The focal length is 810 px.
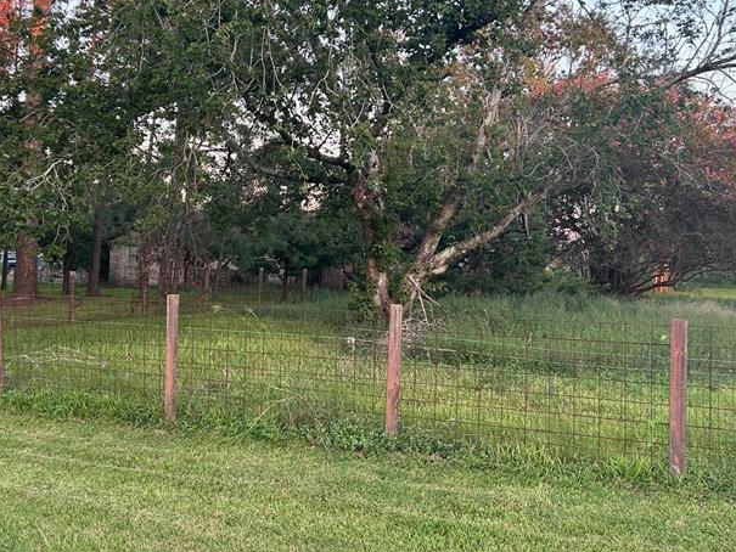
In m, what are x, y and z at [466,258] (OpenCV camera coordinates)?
(2.57, -0.48, 21.50)

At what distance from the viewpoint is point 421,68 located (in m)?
12.0

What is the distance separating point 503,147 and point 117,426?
8.21m

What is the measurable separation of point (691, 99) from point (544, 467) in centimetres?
1062

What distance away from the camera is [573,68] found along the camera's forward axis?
14285 mm

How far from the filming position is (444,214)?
14199 millimetres

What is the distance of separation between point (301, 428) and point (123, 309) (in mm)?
13412

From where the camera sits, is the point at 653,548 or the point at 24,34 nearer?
the point at 653,548

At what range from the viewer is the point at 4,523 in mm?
4349

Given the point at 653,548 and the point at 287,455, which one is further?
the point at 287,455

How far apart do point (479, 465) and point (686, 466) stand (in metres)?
1.36

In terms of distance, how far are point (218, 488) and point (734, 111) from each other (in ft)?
46.7

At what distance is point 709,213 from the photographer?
23.7 m

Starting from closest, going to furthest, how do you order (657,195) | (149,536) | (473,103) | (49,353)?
(149,536), (49,353), (473,103), (657,195)

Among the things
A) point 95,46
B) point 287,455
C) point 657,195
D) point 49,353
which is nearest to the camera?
point 287,455

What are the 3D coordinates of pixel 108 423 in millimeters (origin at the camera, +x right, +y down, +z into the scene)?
(-2244, 1276, 6979)

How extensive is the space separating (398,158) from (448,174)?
977mm

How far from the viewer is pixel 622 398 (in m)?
6.74

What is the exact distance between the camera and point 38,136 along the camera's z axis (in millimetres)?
11075

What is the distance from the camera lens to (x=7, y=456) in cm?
588

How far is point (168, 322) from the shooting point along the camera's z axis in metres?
6.98

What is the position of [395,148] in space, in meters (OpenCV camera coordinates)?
(0.40, -1.85, 11.74)

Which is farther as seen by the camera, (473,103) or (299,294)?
(299,294)
